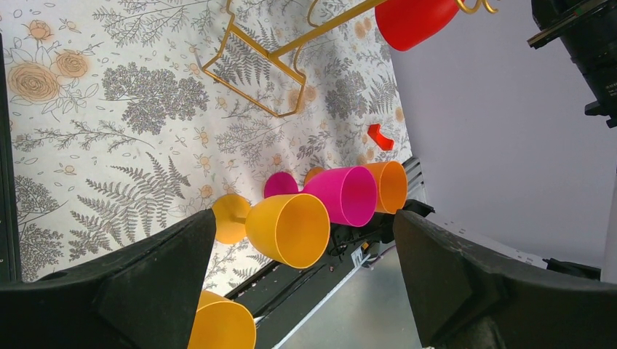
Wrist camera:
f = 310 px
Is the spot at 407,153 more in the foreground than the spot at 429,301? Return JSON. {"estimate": false}
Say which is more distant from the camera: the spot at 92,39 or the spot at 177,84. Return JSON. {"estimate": "spot at 177,84"}
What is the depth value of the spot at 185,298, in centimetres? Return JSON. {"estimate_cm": 11.2}
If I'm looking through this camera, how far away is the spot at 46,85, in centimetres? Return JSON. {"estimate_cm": 32.6}
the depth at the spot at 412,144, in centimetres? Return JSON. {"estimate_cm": 88.7}
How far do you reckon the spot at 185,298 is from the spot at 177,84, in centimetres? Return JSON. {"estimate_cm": 37.8}
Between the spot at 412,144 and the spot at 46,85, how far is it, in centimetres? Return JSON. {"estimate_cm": 79.7}
